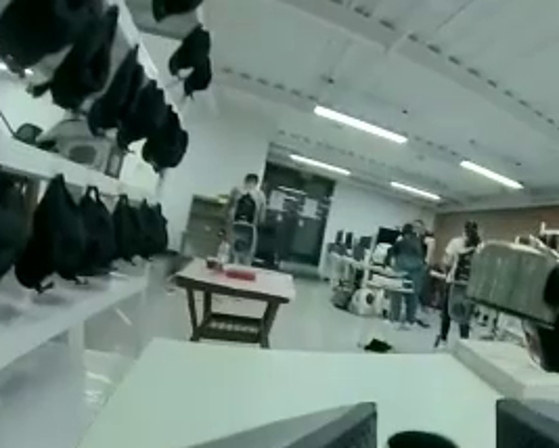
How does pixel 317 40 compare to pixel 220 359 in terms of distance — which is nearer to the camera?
pixel 220 359

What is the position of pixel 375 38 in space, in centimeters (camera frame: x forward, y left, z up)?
(244.3, -67.9, 158.6)

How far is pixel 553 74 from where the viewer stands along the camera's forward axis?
191.9 cm

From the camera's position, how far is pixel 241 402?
38.6 centimetres

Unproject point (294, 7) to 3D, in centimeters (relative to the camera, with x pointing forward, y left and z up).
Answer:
(240.2, 1.8, 171.4)

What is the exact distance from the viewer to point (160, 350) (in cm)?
51.6

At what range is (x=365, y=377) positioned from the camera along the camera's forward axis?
48.3cm

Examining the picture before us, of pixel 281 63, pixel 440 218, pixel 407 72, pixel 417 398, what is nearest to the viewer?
pixel 417 398

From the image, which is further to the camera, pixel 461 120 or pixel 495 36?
pixel 461 120

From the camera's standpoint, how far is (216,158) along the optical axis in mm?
5167

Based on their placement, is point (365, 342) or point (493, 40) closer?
point (493, 40)

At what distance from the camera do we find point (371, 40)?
245.5cm

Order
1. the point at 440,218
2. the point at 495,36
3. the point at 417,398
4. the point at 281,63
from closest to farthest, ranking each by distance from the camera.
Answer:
the point at 417,398
the point at 495,36
the point at 281,63
the point at 440,218

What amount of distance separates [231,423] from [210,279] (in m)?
1.610

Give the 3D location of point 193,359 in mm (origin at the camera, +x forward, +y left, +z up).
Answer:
(505, 143, -202)

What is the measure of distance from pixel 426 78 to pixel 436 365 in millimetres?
3216

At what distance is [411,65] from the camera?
283.2 centimetres

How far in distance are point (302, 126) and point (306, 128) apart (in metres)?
0.070

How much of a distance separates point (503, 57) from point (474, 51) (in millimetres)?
269

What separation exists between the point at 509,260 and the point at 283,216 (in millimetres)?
5195

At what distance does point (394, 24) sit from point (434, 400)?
2.893m

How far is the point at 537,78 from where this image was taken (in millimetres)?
2100

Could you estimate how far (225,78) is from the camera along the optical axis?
4353mm
